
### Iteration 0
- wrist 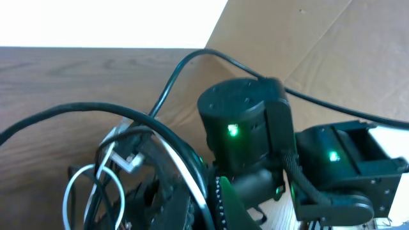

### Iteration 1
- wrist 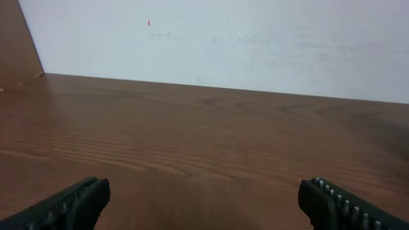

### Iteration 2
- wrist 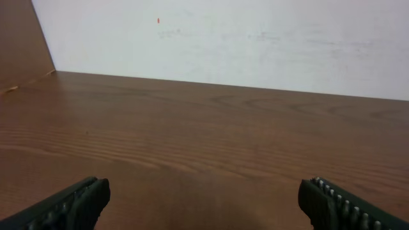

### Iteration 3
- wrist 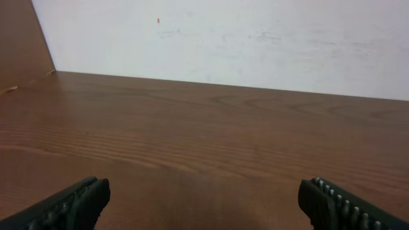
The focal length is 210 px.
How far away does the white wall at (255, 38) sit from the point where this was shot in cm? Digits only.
54.1
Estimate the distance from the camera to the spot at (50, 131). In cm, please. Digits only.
39.3
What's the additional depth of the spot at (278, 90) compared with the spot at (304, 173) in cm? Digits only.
26.7
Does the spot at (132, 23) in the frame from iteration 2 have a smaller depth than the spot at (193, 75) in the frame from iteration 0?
yes
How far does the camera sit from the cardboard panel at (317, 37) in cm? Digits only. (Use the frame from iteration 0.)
73.7
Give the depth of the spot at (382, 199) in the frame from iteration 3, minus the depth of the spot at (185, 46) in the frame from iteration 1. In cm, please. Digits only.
-27.5
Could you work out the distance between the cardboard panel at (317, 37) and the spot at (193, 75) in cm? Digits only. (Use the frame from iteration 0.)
46.8
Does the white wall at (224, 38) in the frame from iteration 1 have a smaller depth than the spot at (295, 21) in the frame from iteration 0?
yes
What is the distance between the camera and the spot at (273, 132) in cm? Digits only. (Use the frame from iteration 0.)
15.2
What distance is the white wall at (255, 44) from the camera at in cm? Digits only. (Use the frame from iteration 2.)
54.8
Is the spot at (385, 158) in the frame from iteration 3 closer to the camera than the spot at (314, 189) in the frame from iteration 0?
no
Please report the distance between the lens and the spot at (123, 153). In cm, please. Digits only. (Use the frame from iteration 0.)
18.1
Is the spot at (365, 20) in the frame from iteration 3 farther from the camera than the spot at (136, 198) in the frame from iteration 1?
yes
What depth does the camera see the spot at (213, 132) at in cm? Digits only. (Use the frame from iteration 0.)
15.2
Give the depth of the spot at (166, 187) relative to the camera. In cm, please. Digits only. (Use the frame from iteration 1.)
29.9
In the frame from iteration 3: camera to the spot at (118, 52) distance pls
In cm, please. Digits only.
60.4
